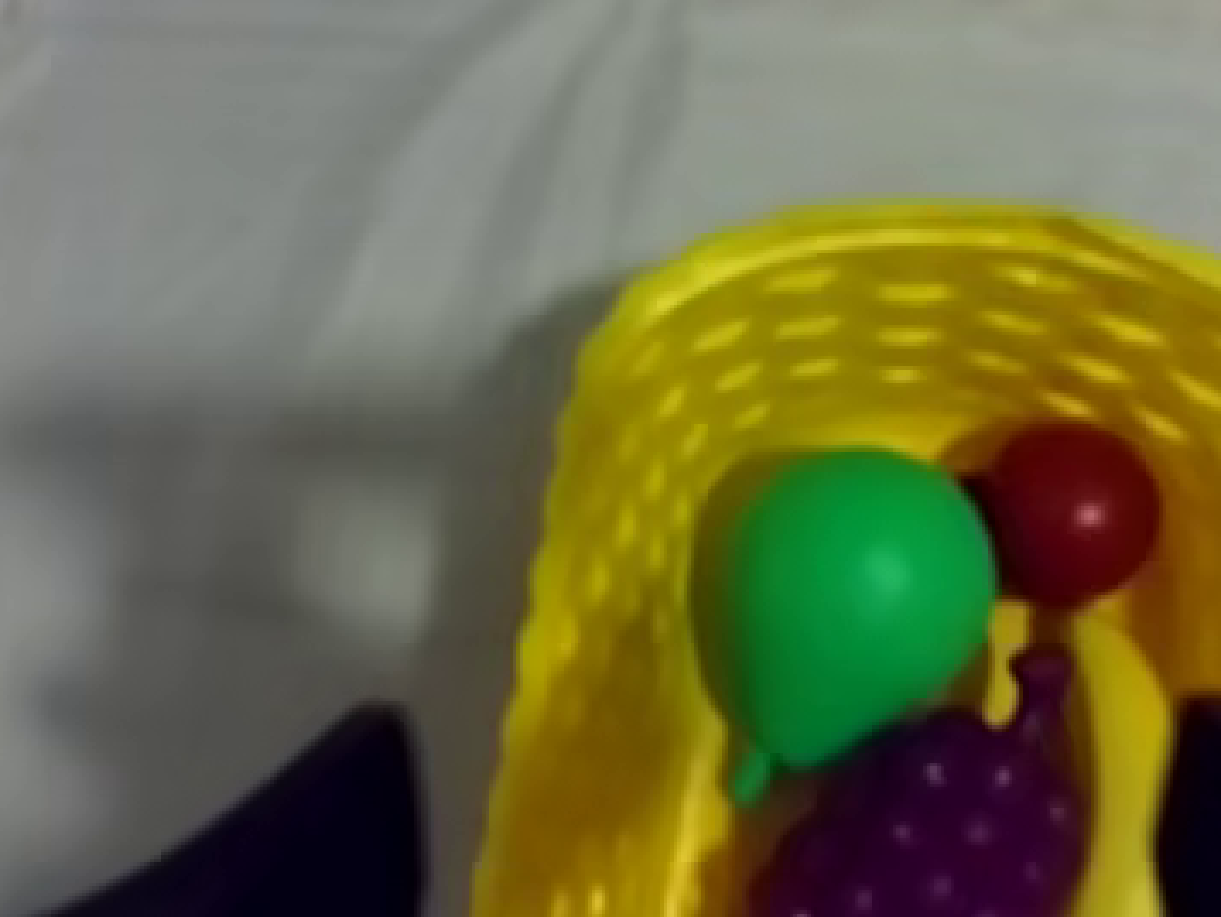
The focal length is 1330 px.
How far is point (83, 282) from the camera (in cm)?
42.1
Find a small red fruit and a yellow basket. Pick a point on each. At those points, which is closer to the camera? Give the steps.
Small red fruit: at (1068, 504), depth ~ 34.9 cm
Yellow basket: at (603, 556), depth ~ 29.1 cm
Compare the depths: 29.1 < 34.9
Closer to the camera: yellow basket
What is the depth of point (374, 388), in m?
0.407
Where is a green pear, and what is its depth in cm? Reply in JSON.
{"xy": [846, 607], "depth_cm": 30.7}
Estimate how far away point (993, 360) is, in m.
0.355
